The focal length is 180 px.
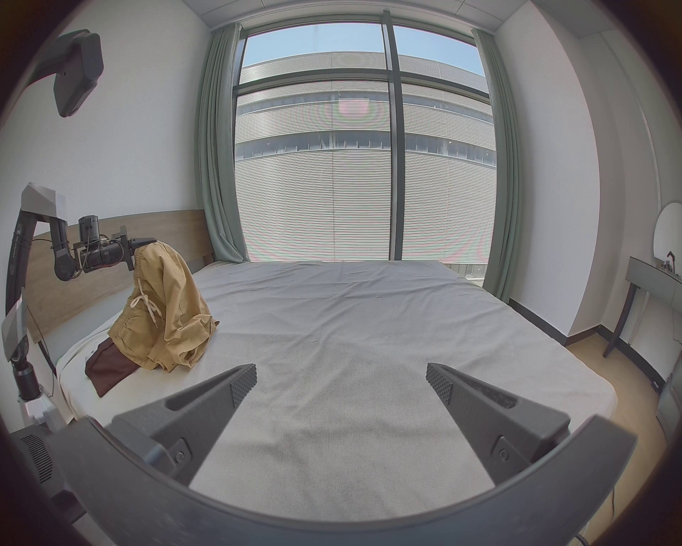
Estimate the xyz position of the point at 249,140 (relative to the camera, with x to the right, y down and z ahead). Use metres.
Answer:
(-0.773, -1.131, 1.257)

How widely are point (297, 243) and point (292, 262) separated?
192mm

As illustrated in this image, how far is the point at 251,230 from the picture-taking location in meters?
1.479

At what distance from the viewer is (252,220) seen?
57.25 inches

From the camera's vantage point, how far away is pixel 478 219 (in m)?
1.358

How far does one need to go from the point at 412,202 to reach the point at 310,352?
4.401 ft

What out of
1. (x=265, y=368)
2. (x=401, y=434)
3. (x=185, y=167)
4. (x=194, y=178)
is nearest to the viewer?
(x=401, y=434)

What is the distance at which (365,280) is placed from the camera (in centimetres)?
102.7

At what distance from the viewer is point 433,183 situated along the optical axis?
130.2 centimetres

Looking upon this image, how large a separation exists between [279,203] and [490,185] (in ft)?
6.128

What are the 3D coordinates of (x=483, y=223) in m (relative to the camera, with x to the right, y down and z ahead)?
(1.278, -0.447, 1.361)

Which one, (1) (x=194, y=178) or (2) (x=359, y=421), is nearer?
(2) (x=359, y=421)

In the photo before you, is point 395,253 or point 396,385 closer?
point 396,385

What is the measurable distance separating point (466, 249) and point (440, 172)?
0.702 meters

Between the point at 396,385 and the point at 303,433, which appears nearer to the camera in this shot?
the point at 303,433

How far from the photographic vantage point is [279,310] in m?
0.715

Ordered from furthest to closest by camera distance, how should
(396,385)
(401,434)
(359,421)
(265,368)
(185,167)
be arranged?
1. (185,167)
2. (265,368)
3. (396,385)
4. (359,421)
5. (401,434)

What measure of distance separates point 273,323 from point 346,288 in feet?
1.346

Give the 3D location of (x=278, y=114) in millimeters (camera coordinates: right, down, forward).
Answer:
(-525, -1343, 1210)

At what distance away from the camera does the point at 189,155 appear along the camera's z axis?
1.110 metres

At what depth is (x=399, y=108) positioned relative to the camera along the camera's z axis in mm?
1098

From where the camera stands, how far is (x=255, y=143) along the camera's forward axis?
1.270m

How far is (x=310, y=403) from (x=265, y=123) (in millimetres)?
1868
